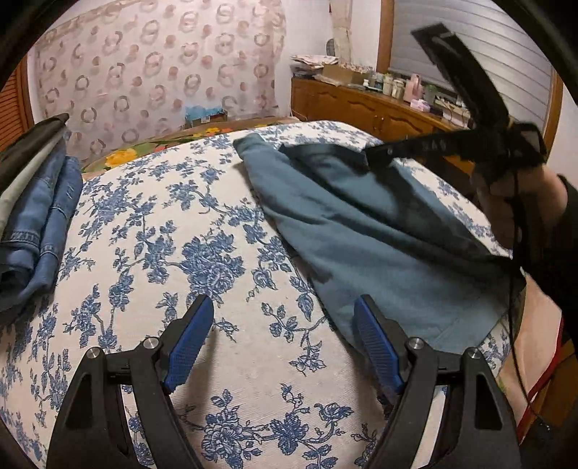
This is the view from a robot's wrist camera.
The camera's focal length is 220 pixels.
1. is the spot at pixel x=168, y=329 behind the spot at pixel x=236, y=105 depth-wise
(Y/N)
N
2. I want to know how far the spot at pixel x=287, y=201 is from the camera. In inches, please. Digits only.
7.3
3. the depth at the spot at pixel x=313, y=319 (inches)? Digits only.
5.2
4. Given 13 inches, is the spot at pixel x=292, y=179 nearer the camera than that? (Y/N)
Y
